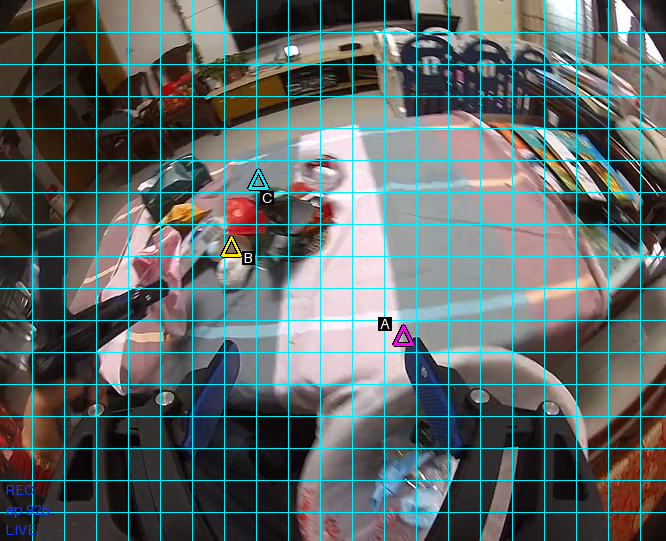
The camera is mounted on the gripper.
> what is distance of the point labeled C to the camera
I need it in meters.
It's 0.484m away.
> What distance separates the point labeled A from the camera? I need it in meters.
Maybe 0.258m.
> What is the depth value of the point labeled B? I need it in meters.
I'd say 0.332m.
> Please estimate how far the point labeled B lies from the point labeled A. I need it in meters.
Roughly 0.236m in a straight line.
